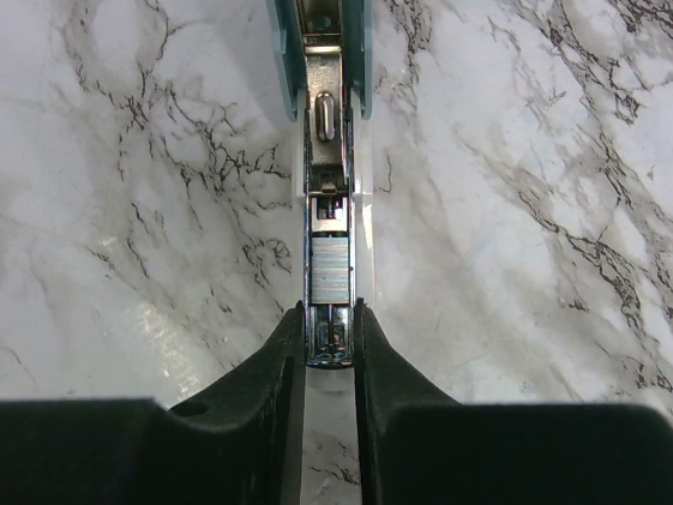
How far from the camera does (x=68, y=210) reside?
0.180 metres

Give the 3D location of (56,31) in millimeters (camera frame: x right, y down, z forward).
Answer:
(-114, -90, 194)

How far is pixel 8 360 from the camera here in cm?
17.0

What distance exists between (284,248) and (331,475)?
8.2 centimetres

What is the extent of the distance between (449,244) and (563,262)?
0.145ft

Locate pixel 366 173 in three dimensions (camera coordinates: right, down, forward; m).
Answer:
(0.012, -0.030, 0.180)

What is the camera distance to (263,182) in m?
0.182

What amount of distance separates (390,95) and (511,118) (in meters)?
0.050

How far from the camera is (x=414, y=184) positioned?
182 millimetres

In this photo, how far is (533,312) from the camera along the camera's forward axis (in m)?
0.173

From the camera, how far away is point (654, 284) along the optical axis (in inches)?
6.87

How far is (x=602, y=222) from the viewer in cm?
17.9

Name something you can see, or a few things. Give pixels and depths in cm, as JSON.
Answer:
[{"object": "staples", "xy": [330, 270], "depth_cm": 15.6}]

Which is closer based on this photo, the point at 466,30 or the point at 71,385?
the point at 71,385

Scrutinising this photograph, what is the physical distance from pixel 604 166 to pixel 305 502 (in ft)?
0.556

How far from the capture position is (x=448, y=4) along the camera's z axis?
19.7 cm
